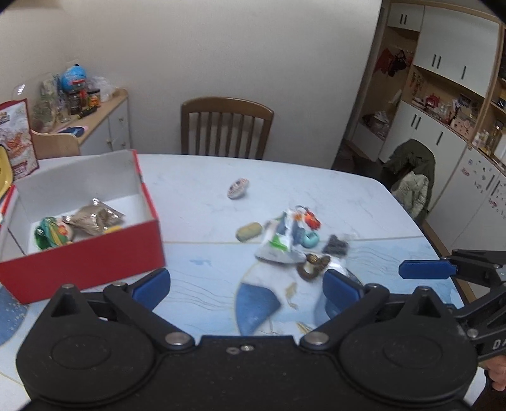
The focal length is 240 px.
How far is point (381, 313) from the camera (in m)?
0.081
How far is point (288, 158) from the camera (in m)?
1.466
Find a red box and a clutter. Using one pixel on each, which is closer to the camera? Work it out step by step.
Red box: pixel (62, 267), depth ≈ 24.3 cm
Clutter: pixel (237, 189), depth ≈ 50.6 cm
Compare the depths: 24.3 < 50.6
Closer to the camera: red box
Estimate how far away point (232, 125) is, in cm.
116.0
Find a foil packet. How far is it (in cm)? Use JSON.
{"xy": [95, 217], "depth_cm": 35.1}
